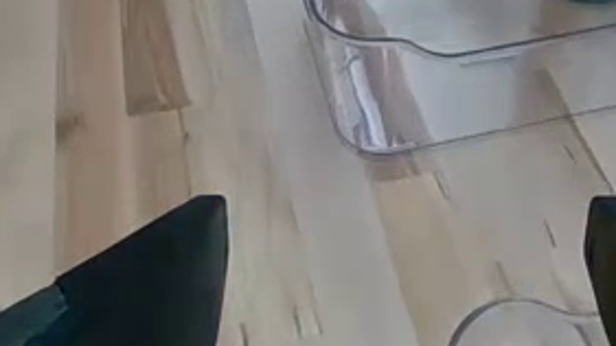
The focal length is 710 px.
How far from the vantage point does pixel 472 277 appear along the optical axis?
0.371m

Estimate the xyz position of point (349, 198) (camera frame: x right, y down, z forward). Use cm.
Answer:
(2.4, 1.3, 40.2)

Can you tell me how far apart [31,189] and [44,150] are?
28 mm

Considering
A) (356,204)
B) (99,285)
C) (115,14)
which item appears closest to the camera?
(99,285)

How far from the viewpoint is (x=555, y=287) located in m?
0.363

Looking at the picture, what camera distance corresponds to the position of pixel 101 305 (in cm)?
7.2

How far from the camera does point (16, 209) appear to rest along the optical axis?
0.413 meters

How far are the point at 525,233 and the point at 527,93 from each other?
0.326 ft

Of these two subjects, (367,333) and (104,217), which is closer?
(367,333)

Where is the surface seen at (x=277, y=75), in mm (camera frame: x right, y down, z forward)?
(-19, -63, 458)

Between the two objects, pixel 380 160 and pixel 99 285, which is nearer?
pixel 99 285

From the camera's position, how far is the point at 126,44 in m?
0.482

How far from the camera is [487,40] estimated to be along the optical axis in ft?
1.519

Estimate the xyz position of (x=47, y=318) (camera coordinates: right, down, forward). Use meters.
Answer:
(-0.025, 0.014, 0.070)

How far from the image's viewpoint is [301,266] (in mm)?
381

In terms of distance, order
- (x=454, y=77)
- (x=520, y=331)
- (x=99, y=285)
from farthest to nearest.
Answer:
(x=454, y=77)
(x=520, y=331)
(x=99, y=285)

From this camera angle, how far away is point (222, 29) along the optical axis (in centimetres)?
48.5

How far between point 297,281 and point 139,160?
4.89 inches

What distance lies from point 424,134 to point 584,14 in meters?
0.153

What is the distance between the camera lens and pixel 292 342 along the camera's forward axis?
359 millimetres

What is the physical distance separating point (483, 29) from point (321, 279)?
208 mm

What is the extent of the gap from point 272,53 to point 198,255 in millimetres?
388
